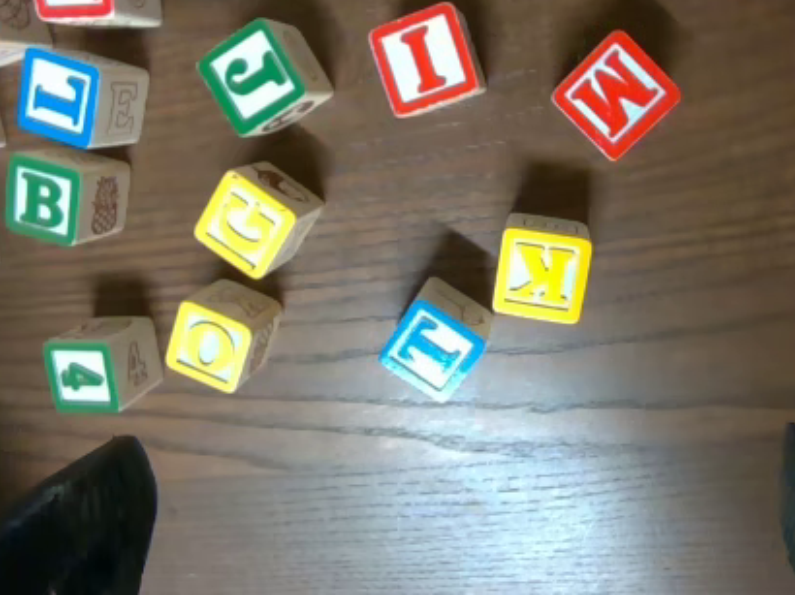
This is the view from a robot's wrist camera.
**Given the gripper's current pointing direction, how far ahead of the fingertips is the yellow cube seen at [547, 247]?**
approximately 12.0 centimetres

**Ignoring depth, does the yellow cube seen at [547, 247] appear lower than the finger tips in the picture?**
no

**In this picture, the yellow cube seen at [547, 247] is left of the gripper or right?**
right

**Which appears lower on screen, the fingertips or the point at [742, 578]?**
the point at [742, 578]

